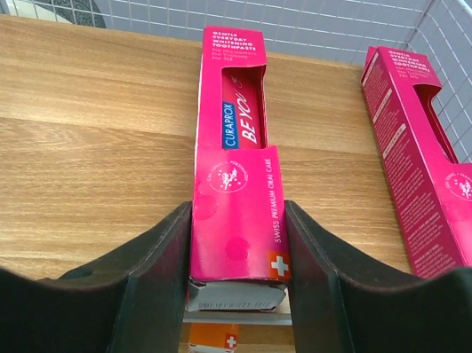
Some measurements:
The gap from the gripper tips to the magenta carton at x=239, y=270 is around 4 cm.
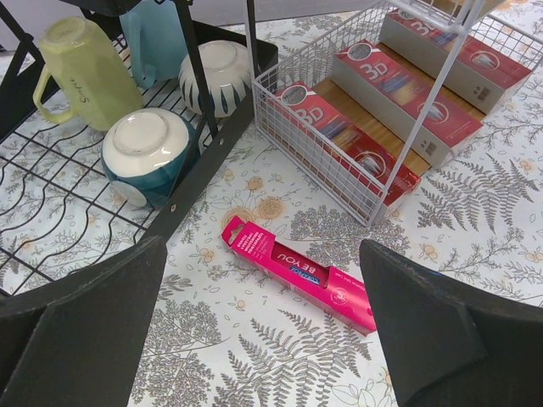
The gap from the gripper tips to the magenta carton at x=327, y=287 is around 18 cm.
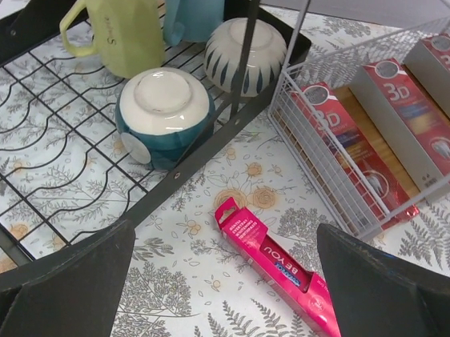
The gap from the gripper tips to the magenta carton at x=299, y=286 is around 19 cm.
